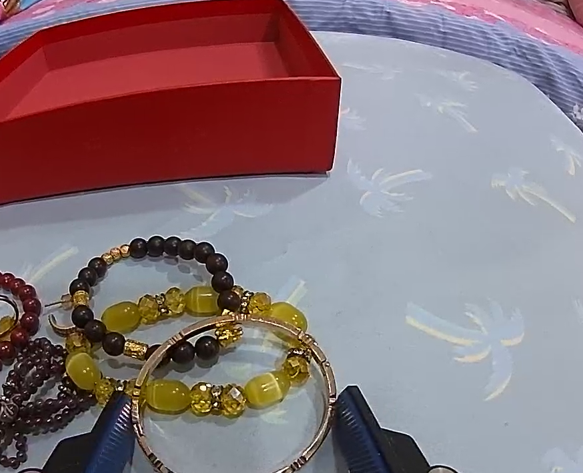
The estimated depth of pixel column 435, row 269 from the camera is 0.166 m.
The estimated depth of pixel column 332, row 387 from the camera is 0.123 m.
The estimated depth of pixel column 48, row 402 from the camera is 0.106 m.
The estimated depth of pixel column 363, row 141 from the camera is 0.236 m.
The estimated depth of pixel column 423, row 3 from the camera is 0.473 m.
